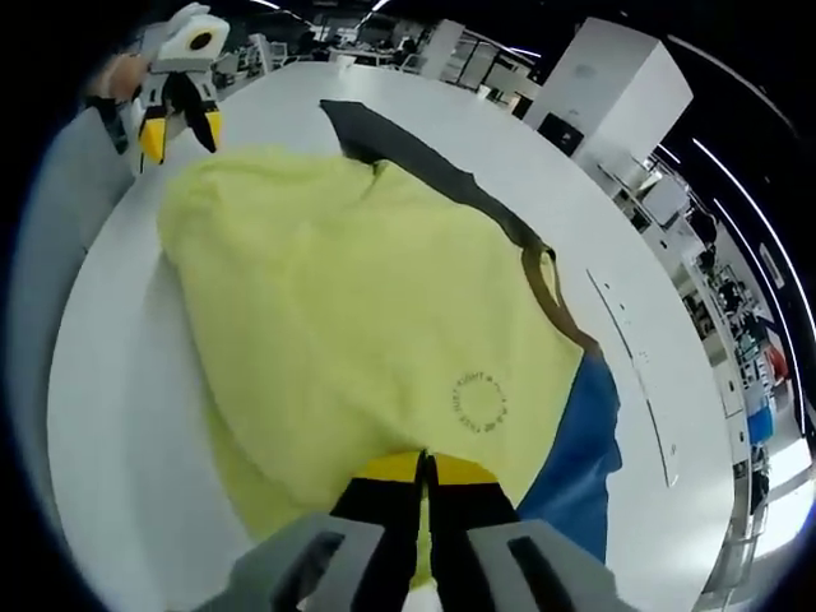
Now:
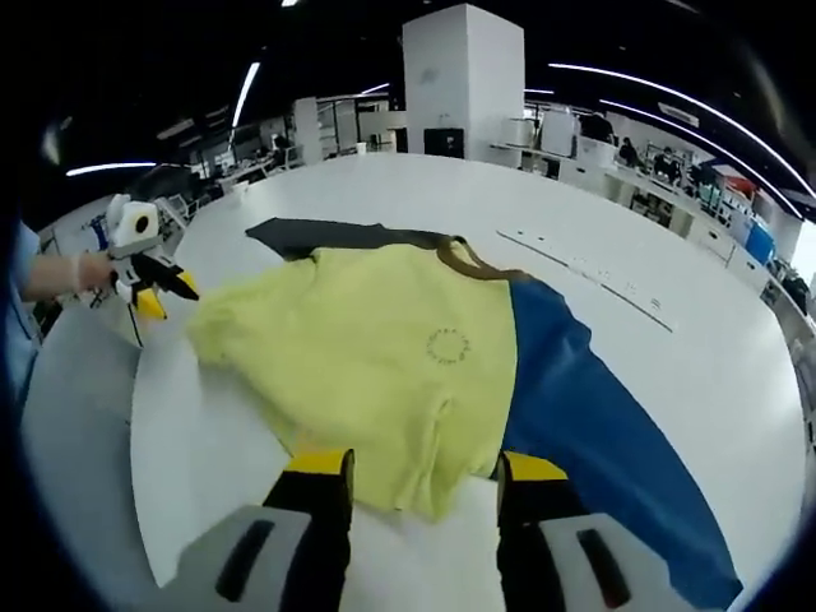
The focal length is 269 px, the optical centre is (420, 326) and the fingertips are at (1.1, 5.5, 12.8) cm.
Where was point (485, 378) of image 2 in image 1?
[501, 469]
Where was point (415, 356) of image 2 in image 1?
[434, 393]
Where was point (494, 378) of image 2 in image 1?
[510, 473]
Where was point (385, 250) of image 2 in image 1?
[466, 213]
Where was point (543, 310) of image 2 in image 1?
[596, 411]
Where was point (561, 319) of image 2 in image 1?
[606, 434]
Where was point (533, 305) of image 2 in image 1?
[591, 398]
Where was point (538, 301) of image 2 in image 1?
[597, 396]
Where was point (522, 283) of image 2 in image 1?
[593, 361]
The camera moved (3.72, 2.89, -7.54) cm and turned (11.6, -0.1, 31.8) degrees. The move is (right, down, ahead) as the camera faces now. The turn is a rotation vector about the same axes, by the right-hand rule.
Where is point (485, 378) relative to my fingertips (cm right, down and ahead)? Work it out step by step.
Same point in image 1: (501, 469)
Lens distortion: too large to triangulate
Depth ~ 18.0 cm
Right of the camera = (x - centre x) * depth / focal length = (485 - 420) * 18.0 / 269 = 4.3 cm
Down from the camera = (y - centre y) * depth / focal length = (378 - 326) * 18.0 / 269 = 3.5 cm
Offset = (right, down, depth) - fingertips = (4.3, 3.5, 18.0) - (1.1, 5.5, 12.8) = (3.2, -2.0, 5.2) cm
Would closing now pinch that exact spot? no
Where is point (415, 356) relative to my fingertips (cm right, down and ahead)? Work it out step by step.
Same point in image 1: (434, 393)
Lens distortion: small
Corrected for the turn = (434, 393) rotated by (-11.6, 0.1, -31.8) degrees = (486, 432)
Disparity in y = 432 - 356 = 76 px
Pixels from centre = 432 - 326 = 106 px
Depth = (focal length * move down - pixels from centre * move ahead) / disparity = (269 * 2.89 - 106 * (-7.54)) / 76 = (777.41 - (-799.24)) / 76 = 1576.65 / 76 = 20.7 cm
Right of the camera = (x - centre x) * depth / focal length = (415 - 420) * 20.7 / 269 = -0.4 cm
Down from the camera = (y - centre y) * depth / focal length = (356 - 326) * 20.7 / 269 = 2.3 cm
Offset = (right, down, depth) - fingertips = (-0.4, 2.3, 20.7) - (1.1, 5.5, 12.8) = (-1.5, -3.2, 7.9) cm
Would closing now pinch that exact spot? no
